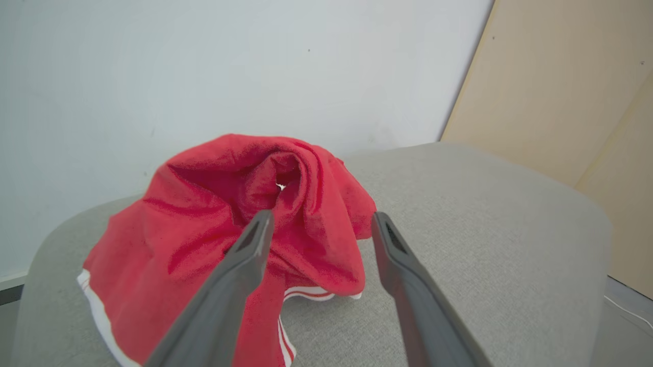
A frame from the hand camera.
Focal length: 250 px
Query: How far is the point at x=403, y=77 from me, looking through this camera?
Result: 33 inches
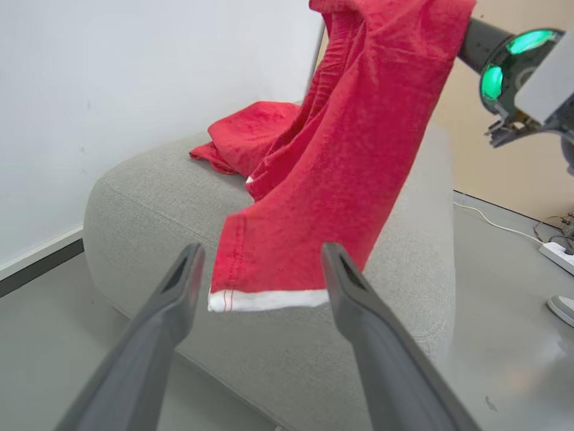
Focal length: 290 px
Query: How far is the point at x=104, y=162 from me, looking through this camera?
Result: 26 inches
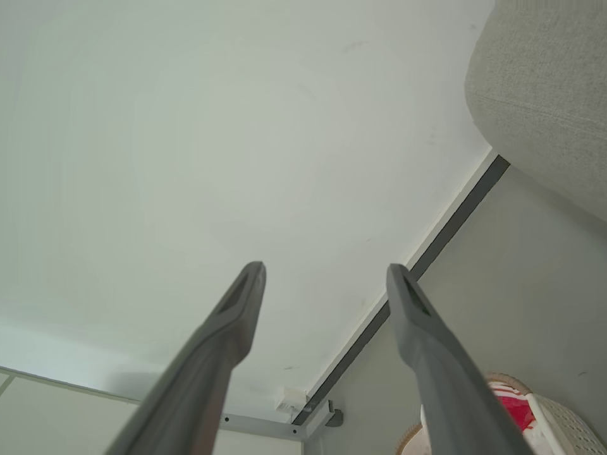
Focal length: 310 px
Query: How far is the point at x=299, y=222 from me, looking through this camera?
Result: 30 inches
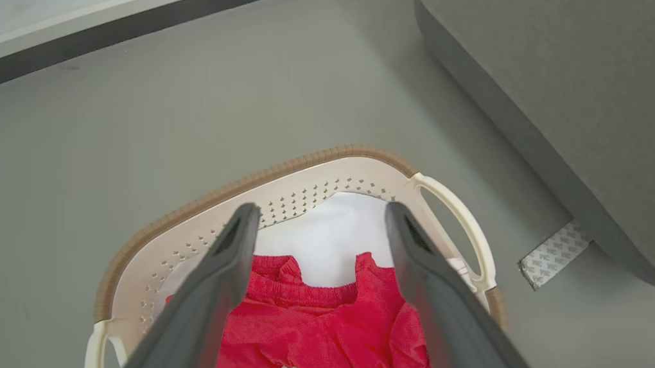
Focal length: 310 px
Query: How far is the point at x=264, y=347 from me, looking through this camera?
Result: 10 inches
